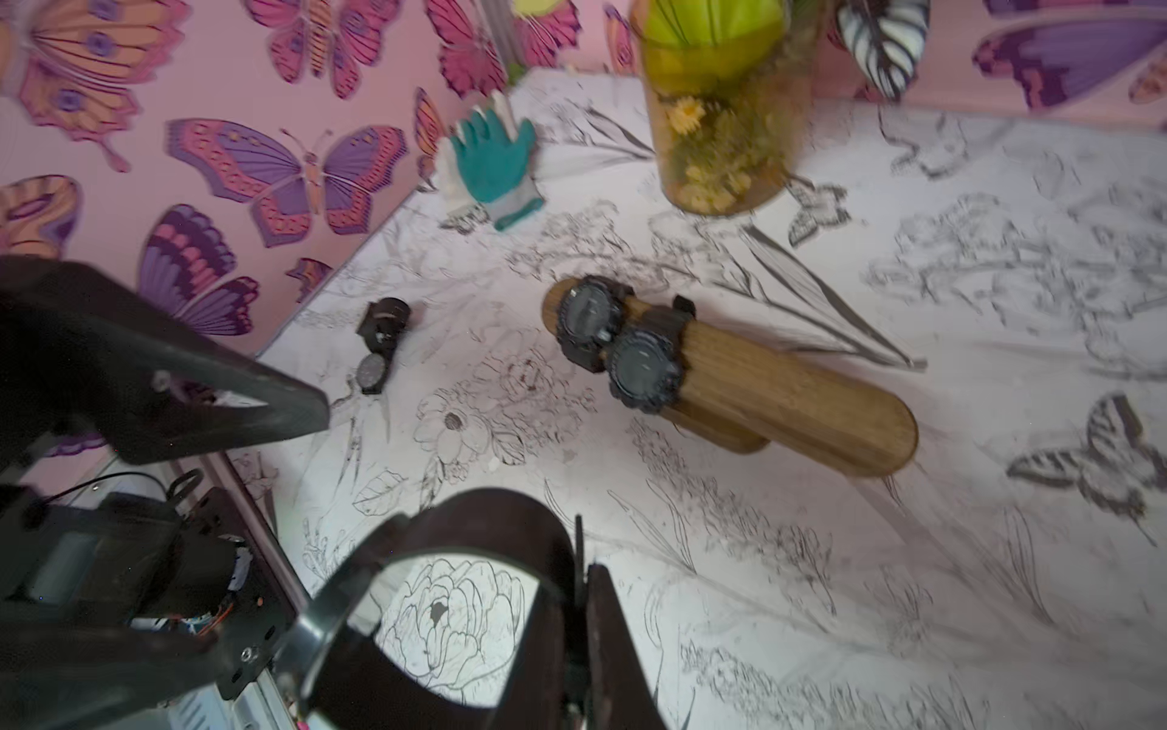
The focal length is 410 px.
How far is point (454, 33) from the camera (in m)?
0.670
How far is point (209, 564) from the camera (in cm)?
36.0
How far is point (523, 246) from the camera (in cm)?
50.2
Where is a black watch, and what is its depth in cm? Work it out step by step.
Location: (646, 373)
Endpoints: (612, 346), (680, 358)
Size in the image = sqrt((680 - 612)^2 + (358 - 346)^2) = 69 px
Physical size: about 4.6 cm
Depth = focal length * physical size / size in the image = 410 * 4.6 / 69 = 27.3 cm
